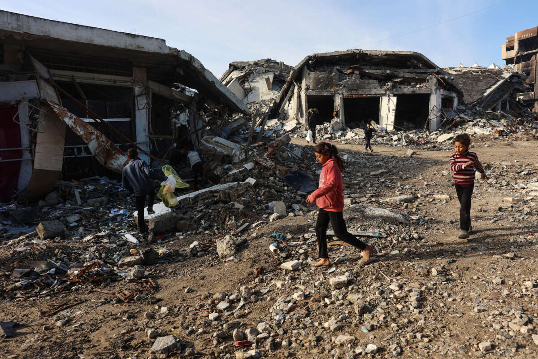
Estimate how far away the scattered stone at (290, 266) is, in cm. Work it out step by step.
Opposite edges: (280, 266), (301, 265)
True size ~ 23.5 cm
Size in the image = sqrt((301 - 280)**2 + (266 - 265)**2) = 21 px
Focal length ~ 330 px
Distance = focal length * true size / size in the image = 330 * 23.5 / 21 = 369.3 cm
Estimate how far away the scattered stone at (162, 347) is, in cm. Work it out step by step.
Opposite edges: (152, 346), (177, 346)
True size ~ 19.1 cm
Size in the image = 177 - 152 = 25 px
Distance = focal length * true size / size in the image = 330 * 19.1 / 25 = 252.1 cm
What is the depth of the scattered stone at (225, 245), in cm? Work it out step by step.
Opposite edges: (227, 234), (227, 257)
True size ~ 29.9 cm
Size in the image = 257 - 234 = 23 px
Distance = focal length * true size / size in the image = 330 * 29.9 / 23 = 429.0 cm
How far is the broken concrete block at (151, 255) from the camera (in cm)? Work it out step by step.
Opposite edges: (141, 255), (159, 255)
True size ~ 23.6 cm
Size in the image = 159 - 141 = 18 px
Distance = focal length * true size / size in the image = 330 * 23.6 / 18 = 432.7 cm
